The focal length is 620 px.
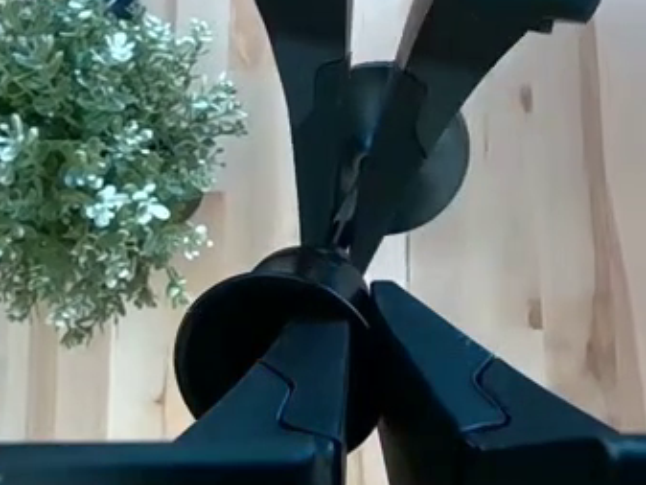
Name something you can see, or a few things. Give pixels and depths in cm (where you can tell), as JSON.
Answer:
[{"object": "cup", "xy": [257, 349]}, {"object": "stem", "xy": [317, 265], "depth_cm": 10.3}]

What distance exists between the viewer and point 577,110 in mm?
422

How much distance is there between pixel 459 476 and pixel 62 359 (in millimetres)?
467

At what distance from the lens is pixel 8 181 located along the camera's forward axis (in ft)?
0.88

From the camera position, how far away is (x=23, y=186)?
0.28m

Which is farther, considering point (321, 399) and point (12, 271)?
point (12, 271)

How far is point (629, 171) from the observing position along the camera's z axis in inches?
16.24

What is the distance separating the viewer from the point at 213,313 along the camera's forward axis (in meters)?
0.10

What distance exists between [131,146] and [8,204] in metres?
0.06

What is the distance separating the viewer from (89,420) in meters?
0.47

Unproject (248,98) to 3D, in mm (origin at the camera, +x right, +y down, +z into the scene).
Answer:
(-57, -109, 468)

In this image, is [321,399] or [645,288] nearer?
[321,399]

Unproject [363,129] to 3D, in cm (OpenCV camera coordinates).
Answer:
(0.9, -2.5, 13.5)

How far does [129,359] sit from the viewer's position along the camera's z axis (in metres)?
0.47

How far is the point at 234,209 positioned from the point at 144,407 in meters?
0.16

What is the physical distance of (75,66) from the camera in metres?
0.29

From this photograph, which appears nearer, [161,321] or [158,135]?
[158,135]

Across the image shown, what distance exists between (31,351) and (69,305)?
0.21 metres
